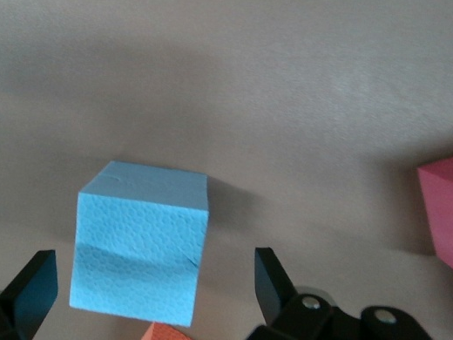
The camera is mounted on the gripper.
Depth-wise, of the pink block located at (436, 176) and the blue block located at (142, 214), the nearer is the blue block.
